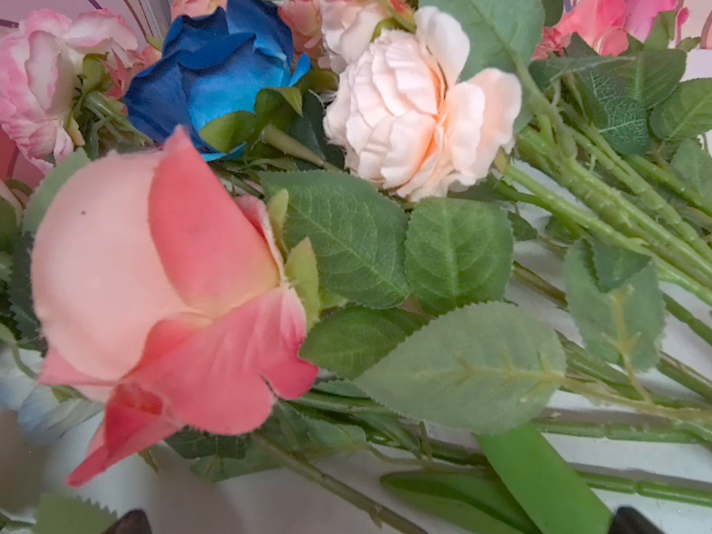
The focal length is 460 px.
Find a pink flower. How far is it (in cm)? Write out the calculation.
Pixel: (170, 313)
Endpoints: (111, 155), (196, 427)
Size in pixels = sqrt((196 - 111)**2 + (427 - 155)**2) = 285 px
True size ~ 6.6 cm
Depth = focal length * true size / size in pixels = 460 * 6.6 / 285 = 10.7 cm
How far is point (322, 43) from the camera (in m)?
0.195
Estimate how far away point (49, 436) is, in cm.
17.5
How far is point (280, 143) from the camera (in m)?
0.190
